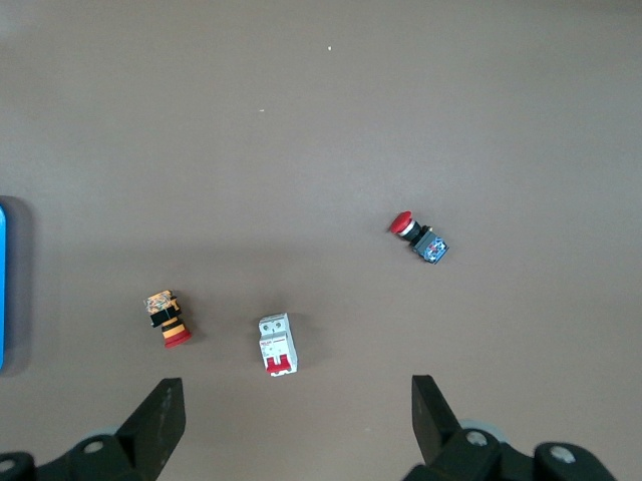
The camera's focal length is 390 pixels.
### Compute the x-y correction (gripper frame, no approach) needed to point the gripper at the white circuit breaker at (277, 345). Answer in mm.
46 mm left and 114 mm down.

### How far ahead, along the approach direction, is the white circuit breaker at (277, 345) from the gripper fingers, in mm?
331 mm.

